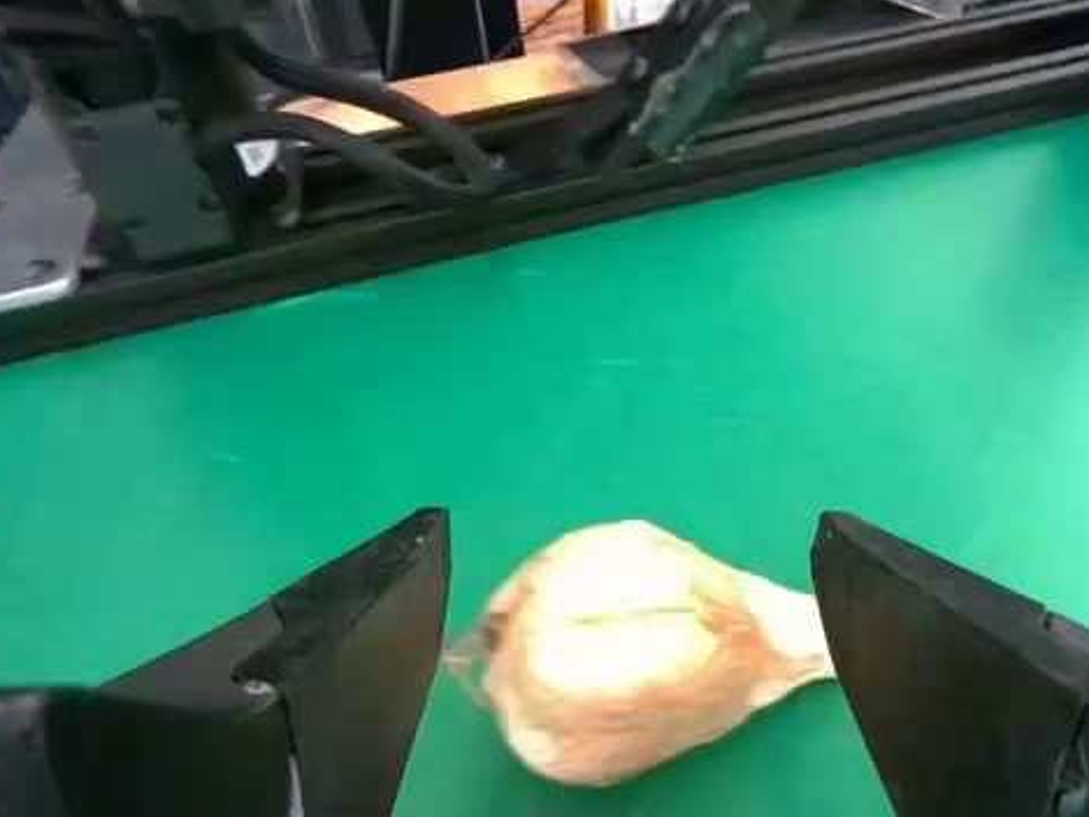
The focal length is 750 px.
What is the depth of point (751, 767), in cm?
12.7
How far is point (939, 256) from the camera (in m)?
0.228
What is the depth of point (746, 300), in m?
0.221
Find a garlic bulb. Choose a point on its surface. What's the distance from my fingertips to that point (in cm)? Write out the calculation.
Where the fingertips would meet: at (640, 538), depth ≈ 11.0 cm
Garlic bulb: at (621, 644), depth ≈ 10.6 cm
Forward = object depth - fingertip depth = 10.6 - 11.0 = -0.4 cm
Right of the fingertips ≈ -0.3 cm
Down from the fingertips ≈ 1.5 cm
Total distance = √(forward² + right² + down²) = √((-0.4)² + (-0.3)² + 1.5²) = 1.6 cm
